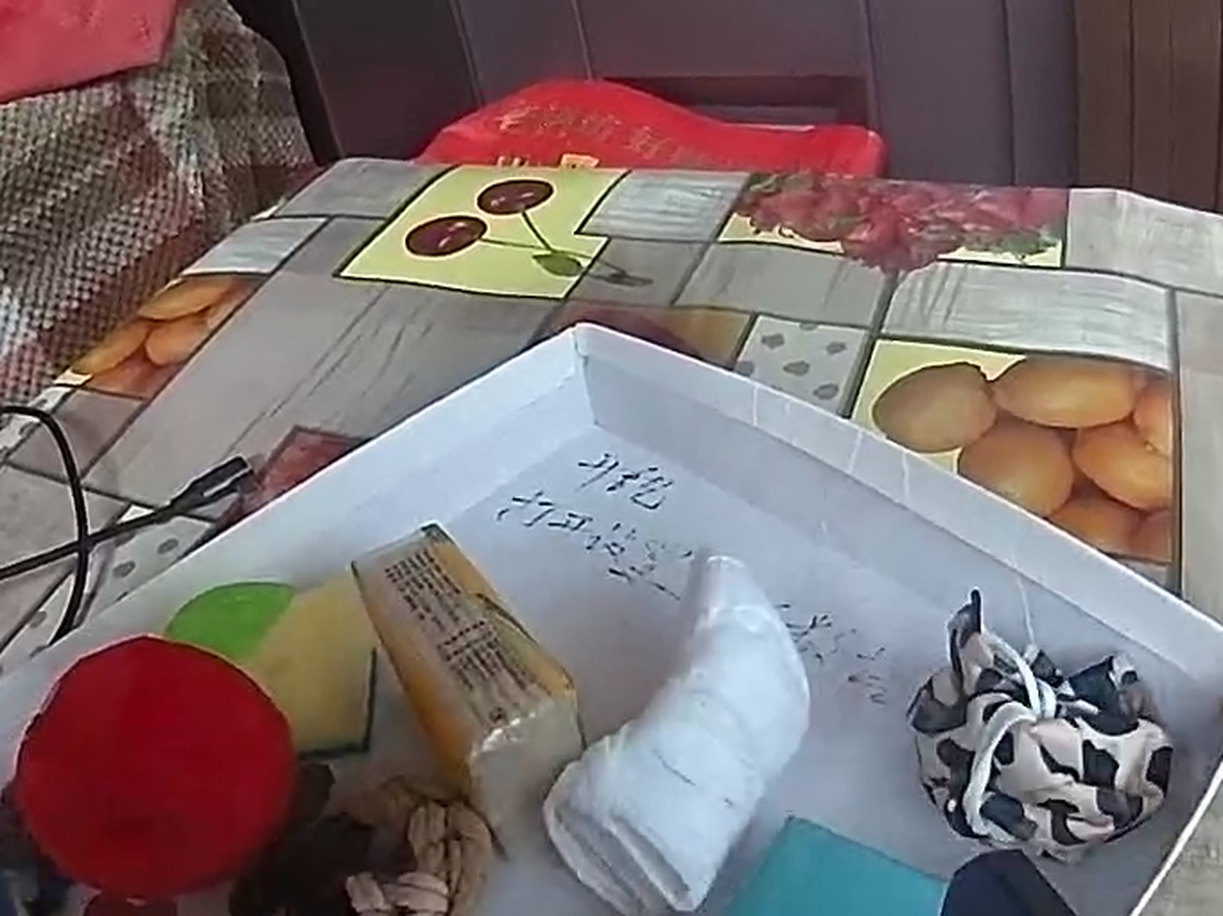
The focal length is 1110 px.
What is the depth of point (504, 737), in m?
0.233
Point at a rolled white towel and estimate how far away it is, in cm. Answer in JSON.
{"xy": [682, 757], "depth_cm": 23.3}
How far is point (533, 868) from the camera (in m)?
0.259
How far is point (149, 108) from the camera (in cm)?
59.8
